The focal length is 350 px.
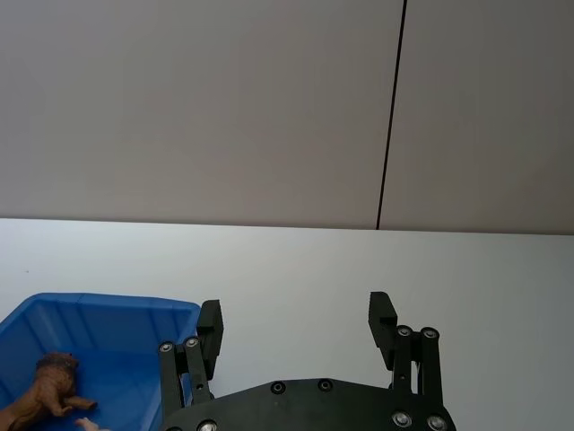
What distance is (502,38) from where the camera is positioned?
1.393 ft

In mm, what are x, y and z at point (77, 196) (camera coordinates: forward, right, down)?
(598, -354, -34)

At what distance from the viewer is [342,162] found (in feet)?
1.724

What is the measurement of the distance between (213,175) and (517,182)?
0.455m

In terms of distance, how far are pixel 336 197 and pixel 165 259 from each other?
10.81 inches

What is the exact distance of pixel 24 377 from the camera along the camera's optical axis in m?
0.333

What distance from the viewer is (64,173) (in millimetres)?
578

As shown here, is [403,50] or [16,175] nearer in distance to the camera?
[403,50]

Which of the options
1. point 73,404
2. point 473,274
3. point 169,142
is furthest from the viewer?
point 169,142

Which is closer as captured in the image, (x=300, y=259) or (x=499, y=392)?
(x=499, y=392)

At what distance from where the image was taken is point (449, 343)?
0.380 m

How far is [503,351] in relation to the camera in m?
0.370

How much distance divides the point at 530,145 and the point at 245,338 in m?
0.458

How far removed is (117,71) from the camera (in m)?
0.488

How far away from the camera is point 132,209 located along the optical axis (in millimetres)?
602

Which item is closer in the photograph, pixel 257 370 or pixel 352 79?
pixel 257 370

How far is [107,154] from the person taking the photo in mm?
554

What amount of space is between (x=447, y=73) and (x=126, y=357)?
50.7 cm

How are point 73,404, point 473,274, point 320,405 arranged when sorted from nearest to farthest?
point 320,405 < point 73,404 < point 473,274

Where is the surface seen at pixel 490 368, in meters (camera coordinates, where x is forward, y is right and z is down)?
(0.353, 0.206, 0.154)

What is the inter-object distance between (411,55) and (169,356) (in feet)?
1.479

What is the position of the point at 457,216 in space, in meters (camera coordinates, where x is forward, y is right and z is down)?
(0.553, 0.271, 0.001)

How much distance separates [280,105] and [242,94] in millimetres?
54
